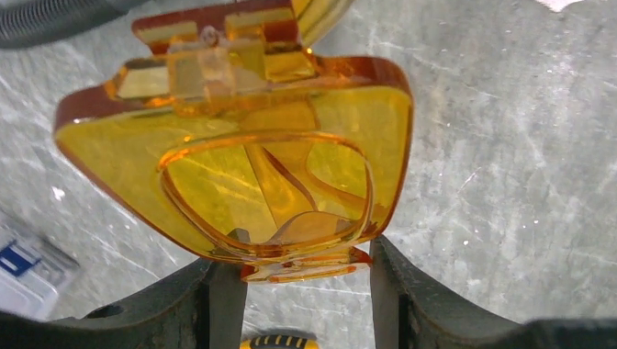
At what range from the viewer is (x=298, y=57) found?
69mm

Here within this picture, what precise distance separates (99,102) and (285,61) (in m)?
0.03

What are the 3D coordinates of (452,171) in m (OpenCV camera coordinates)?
(0.088, -0.002, 0.238)

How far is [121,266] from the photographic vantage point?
350mm

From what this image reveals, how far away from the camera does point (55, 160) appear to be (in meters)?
0.31

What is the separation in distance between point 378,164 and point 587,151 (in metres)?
0.19

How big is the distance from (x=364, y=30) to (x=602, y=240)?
0.636 feet

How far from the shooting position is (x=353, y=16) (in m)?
0.21

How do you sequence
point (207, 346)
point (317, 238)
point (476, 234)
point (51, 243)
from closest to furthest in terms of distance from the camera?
point (207, 346) < point (317, 238) < point (476, 234) < point (51, 243)

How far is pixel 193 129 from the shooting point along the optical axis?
7.1 centimetres

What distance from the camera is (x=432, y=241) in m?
0.26

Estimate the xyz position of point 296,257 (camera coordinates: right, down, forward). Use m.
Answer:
(-0.004, 0.025, 0.118)

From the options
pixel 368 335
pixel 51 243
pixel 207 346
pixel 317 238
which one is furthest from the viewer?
pixel 51 243

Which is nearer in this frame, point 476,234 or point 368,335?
point 476,234

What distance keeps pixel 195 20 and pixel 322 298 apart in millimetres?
273

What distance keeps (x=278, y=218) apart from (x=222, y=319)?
0.099 ft

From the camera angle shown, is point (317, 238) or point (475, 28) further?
point (475, 28)

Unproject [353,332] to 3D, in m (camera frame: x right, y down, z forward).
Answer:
(0.038, 0.131, 0.319)

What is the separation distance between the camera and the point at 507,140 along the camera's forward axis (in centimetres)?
22.2

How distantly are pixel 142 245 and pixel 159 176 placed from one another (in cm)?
28.0

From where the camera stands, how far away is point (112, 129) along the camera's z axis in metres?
0.07

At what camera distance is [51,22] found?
23.9cm

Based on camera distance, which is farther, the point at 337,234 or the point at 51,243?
the point at 51,243
